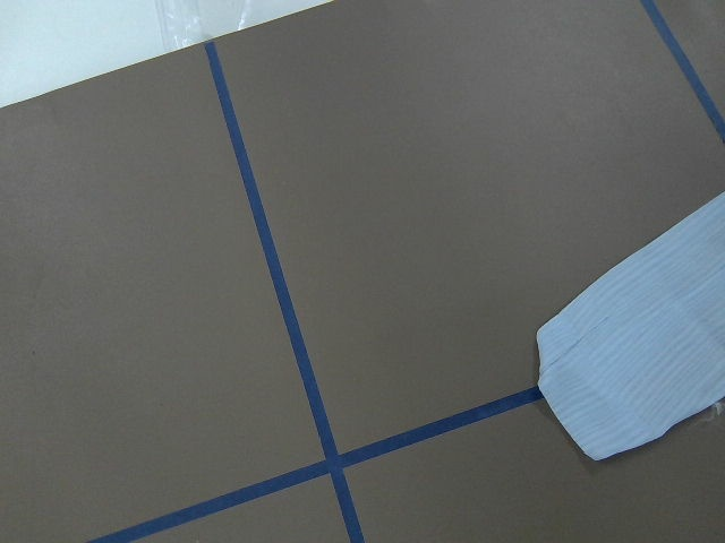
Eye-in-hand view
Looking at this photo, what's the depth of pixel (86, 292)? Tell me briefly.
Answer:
Roughly 44.3 cm.
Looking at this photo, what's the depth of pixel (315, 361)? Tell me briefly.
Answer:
Roughly 42.0 cm.
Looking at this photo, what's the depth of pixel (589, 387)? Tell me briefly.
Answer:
Roughly 40.2 cm.
